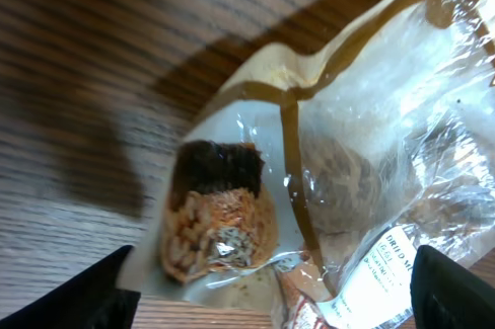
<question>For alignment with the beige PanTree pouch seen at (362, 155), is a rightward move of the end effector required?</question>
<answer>Yes.</answer>
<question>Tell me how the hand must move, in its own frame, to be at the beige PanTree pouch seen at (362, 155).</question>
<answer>Right: 3.0 cm, up: 2.4 cm, forward: 2.2 cm.</answer>
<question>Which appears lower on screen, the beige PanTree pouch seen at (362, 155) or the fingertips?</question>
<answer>The fingertips.</answer>
